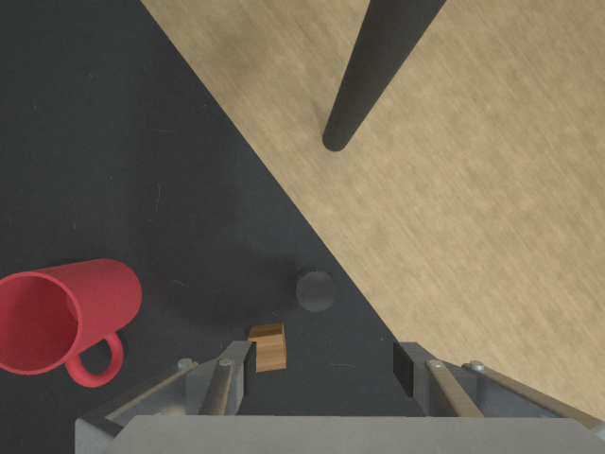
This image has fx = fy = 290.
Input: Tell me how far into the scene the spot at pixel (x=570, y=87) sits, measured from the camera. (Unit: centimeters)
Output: 102.4 centimeters.
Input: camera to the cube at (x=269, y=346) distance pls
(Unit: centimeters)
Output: 28.9 centimeters.
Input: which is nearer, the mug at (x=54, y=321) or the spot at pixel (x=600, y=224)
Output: The mug at (x=54, y=321).
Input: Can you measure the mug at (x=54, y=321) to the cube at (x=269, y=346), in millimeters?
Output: 219 millimeters.
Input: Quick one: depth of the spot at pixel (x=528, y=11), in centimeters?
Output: 101.7 centimeters.
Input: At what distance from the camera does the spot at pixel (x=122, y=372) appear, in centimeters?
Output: 31.8 centimeters.
